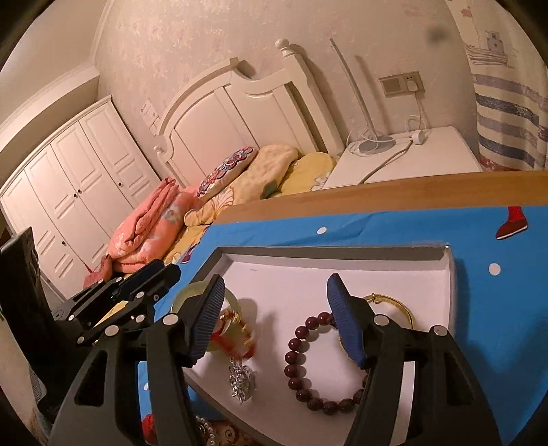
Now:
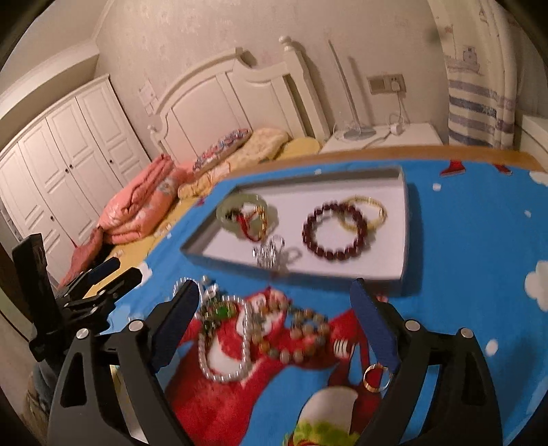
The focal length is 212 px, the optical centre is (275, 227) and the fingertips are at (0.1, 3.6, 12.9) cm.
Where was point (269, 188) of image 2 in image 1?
[260, 256]
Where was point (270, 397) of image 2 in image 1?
out of view
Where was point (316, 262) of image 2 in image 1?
[298, 407]
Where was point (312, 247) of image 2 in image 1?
[295, 387]
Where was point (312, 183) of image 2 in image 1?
[311, 258]
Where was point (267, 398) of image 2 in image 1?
out of view
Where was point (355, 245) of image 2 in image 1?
[356, 399]
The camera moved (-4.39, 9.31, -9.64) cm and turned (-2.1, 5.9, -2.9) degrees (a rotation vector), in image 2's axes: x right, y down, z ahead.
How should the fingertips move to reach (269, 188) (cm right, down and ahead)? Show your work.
Same point in image 1: (260, 256)
Lens distortion: small
Corrected for the turn = (260, 256) rotated by (2.1, -5.9, 2.9) degrees = (237, 247)
Parallax in y = 247 - 188 = 59 px
Pixels from centre = 247 - 227 = 20 px
Depth = (focal length * move down - pixels from centre * move ahead) / parallax = (212 * 9.31 - 20 * (-9.64)) / 59 = (1973.72 - (-192.8)) / 59 = 2166.52 / 59 = 36.7 cm
Right of the camera = (x - centre x) * depth / focal length = (269 - 275) * 36.7 / 212 = -1.0 cm
Down from the camera = (y - centre y) * depth / focal length = (188 - 227) * 36.7 / 212 = -6.8 cm
From the fingertips = (right, down, depth) - fingertips = (-1.0, -6.8, 36.7) - (0.1, 3.6, 12.9) = (-1.1, -10.4, 23.8) cm
Would closing now pinch that exact spot? no
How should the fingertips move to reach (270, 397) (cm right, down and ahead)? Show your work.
Same point in image 1: out of view, so can't triangulate
Estimated depth: about 12.8 cm
Right of the camera: about -0.4 cm
Down from the camera: about 13.6 cm
From the fingertips = (right, down, depth) - fingertips = (-0.4, 13.6, 12.8) - (0.1, 3.6, 12.9) = (-0.5, 10.0, -0.1) cm
Would closing now pinch that exact spot? no
